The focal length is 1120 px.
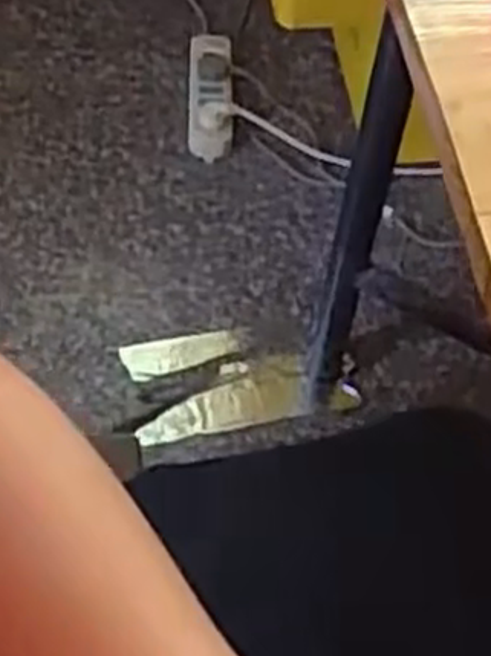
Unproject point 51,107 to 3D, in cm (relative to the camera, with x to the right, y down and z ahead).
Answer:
(-25.9, -29.4, 146.3)

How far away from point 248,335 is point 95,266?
20.4 cm

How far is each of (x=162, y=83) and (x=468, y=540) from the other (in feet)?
3.380

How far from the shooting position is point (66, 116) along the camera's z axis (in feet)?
4.666

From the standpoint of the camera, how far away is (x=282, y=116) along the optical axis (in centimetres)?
145.5

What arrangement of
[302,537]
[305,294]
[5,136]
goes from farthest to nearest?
[5,136] → [305,294] → [302,537]

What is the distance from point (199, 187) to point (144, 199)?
70 millimetres

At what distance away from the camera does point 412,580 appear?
2.107 feet

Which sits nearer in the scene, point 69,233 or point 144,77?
point 69,233

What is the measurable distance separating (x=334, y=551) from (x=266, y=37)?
40.78 inches

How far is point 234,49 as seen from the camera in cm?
156.9

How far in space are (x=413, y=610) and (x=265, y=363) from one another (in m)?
0.591

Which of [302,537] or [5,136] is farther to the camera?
[5,136]

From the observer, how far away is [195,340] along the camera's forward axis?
4.103 feet

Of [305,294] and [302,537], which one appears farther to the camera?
[305,294]

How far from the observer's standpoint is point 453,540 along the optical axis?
626 millimetres

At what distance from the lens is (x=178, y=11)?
1555 mm

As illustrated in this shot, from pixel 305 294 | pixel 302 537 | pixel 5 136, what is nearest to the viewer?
pixel 302 537

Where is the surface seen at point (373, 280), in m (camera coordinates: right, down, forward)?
(0.126, -0.048, 1.102)

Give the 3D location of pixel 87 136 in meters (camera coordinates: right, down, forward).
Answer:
(-0.203, -0.247, 1.418)

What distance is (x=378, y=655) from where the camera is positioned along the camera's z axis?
2.189ft

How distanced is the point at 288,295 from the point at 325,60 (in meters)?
0.370

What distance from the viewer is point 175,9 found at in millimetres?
1560
